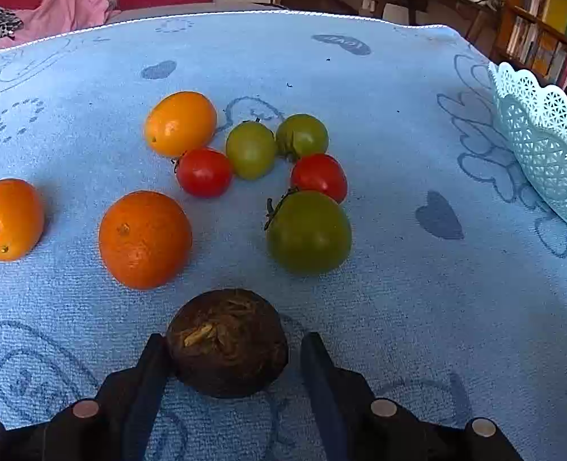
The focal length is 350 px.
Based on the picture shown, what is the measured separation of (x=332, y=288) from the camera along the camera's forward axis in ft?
0.49

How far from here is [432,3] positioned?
2146mm

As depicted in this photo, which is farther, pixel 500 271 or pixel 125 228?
pixel 500 271

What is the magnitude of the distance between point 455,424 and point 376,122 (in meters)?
0.20

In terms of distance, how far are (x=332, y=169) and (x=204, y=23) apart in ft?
1.15

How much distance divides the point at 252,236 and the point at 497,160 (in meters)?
0.21

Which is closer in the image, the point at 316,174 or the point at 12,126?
the point at 316,174

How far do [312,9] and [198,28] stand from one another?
12.630 ft

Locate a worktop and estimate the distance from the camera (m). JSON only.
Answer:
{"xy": [493, 309], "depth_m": 0.151}

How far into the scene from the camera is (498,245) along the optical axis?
0.590ft

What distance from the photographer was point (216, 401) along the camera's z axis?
111 millimetres

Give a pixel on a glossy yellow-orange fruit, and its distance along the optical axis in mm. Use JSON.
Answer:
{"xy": [180, 123], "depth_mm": 177}

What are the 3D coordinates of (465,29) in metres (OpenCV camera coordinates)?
(1.294, -1.375, 1.876)

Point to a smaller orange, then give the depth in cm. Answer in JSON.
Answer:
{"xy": [8, 219], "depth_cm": 11.8}

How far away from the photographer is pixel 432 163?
0.22 m

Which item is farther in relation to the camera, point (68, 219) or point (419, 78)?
point (419, 78)

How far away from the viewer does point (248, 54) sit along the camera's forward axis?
310mm

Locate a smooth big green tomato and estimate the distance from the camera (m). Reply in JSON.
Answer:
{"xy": [309, 232], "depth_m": 0.135}

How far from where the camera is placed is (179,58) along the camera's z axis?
293mm

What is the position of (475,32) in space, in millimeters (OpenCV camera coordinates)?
(1007, -999, 1364)

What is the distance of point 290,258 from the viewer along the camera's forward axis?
0.449 feet
